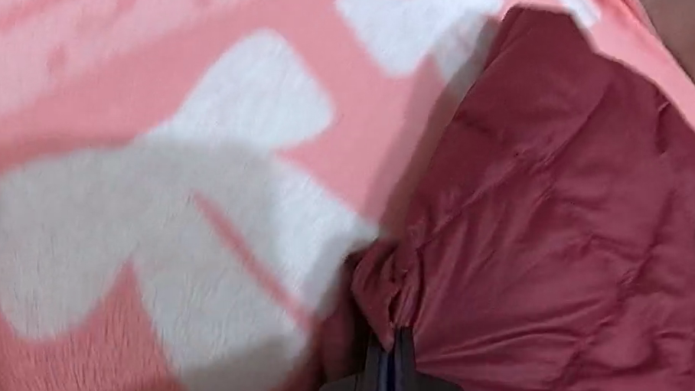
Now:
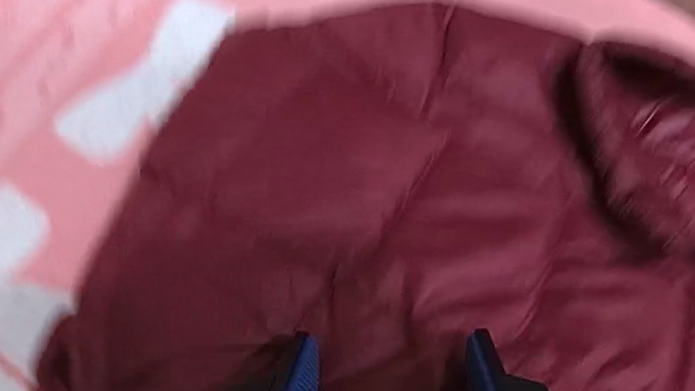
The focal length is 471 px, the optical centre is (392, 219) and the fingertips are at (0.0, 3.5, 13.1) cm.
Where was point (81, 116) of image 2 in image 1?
[363, 8]
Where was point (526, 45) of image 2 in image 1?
out of view
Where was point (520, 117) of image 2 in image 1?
[685, 208]
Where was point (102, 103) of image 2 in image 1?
[384, 7]
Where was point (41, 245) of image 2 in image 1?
[322, 134]
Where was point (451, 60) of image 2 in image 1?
[664, 142]
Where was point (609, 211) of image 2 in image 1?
out of view
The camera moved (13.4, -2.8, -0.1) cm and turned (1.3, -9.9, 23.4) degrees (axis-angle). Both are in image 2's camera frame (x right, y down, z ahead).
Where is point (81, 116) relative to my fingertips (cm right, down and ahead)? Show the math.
Same point in image 1: (363, 8)
Lens distortion: too large to triangulate
Depth by eye ≈ 18.5 cm
Right of the camera ≈ -14.8 cm
Down from the camera ≈ -4.9 cm
Offset = (right, down, depth) − fingertips = (-14.8, -4.9, 18.5) − (0.0, 3.5, 13.1) = (-14.8, -8.4, 5.4) cm
Between the fingers? no
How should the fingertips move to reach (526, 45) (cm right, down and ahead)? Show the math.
Same point in image 1: out of view, so can't triangulate
Depth by eye ≈ 21.6 cm
Right of the camera ≈ 6.7 cm
Down from the camera ≈ -8.7 cm
Offset = (right, down, depth) − fingertips = (6.7, -8.7, 21.6) − (0.0, 3.5, 13.1) = (6.7, -12.2, 8.5) cm
Between the fingers? no
